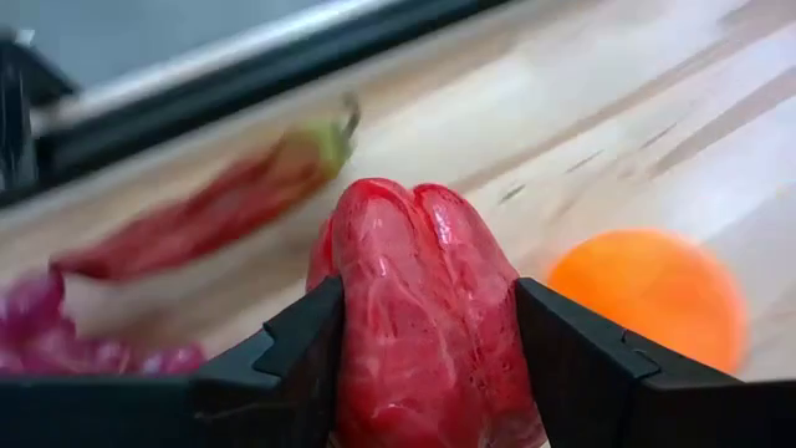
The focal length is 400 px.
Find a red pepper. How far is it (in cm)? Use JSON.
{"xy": [435, 391], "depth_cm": 8.0}
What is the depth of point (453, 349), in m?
0.085
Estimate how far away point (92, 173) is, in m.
0.196
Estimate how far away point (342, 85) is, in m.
0.226
